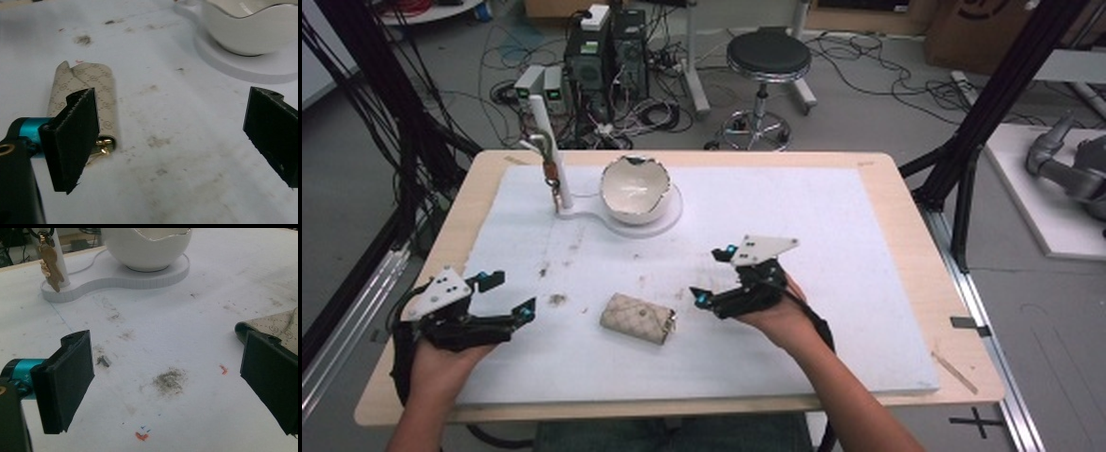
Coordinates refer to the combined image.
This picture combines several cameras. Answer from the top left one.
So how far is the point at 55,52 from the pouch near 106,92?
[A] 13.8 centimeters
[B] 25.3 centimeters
[A] 13.8 centimeters
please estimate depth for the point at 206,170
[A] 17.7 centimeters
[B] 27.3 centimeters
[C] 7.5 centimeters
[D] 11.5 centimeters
[A] 17.7 centimeters
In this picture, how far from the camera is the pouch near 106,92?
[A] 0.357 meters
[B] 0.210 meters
[B] 0.210 meters
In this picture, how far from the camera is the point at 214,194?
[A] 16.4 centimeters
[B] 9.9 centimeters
[A] 16.4 centimeters
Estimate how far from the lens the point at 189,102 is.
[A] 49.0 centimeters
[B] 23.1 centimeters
[B] 23.1 centimeters
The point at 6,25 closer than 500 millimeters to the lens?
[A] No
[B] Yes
[B] Yes
